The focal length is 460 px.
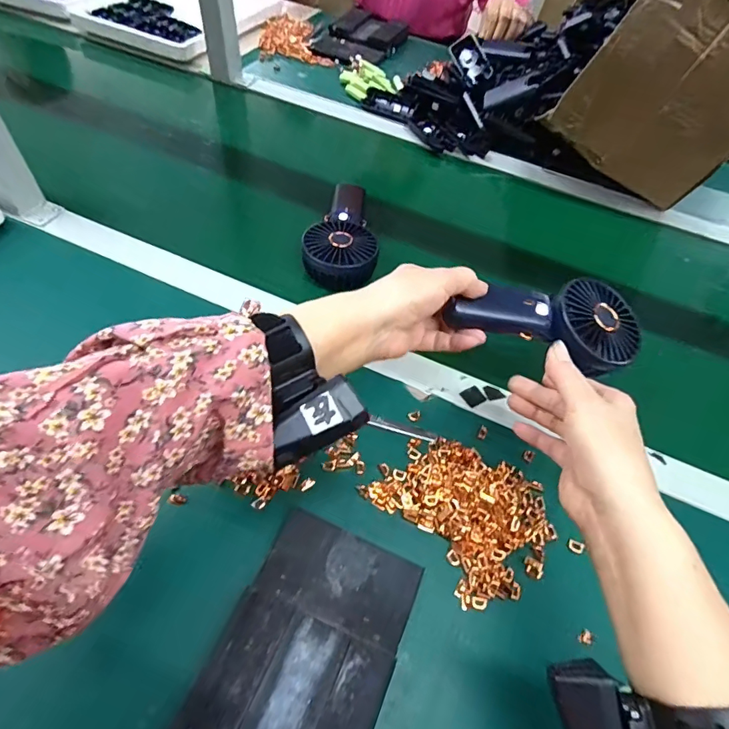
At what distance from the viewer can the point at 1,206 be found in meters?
0.562

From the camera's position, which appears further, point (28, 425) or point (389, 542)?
point (389, 542)

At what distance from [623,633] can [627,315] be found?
278 millimetres

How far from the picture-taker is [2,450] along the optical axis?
209 mm

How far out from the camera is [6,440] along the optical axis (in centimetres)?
21.1

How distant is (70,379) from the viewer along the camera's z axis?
0.754ft

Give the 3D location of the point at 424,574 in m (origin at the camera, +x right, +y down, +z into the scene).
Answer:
(0.048, 0.168, 0.367)

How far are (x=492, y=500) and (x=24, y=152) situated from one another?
659mm

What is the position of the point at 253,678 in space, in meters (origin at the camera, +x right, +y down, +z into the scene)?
(-0.071, 0.202, 0.296)

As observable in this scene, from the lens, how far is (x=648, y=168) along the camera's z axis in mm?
685

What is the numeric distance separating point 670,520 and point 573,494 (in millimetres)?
52

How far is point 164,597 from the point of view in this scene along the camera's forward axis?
1.358 ft

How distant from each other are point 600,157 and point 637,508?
615mm

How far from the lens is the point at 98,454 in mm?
230

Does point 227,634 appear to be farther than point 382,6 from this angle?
No

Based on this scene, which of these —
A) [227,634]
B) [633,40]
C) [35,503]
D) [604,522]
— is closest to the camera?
[35,503]

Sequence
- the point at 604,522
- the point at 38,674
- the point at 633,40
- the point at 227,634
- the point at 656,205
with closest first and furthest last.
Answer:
the point at 604,522 → the point at 227,634 → the point at 38,674 → the point at 633,40 → the point at 656,205

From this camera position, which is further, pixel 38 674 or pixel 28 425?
pixel 38 674

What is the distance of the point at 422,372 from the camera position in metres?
0.481

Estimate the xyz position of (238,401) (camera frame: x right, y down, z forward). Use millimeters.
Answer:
(-71, 21, 259)

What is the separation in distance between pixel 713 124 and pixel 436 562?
2.225 feet

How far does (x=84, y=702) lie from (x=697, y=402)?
187.4 cm

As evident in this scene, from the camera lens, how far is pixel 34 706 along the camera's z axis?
1.163ft
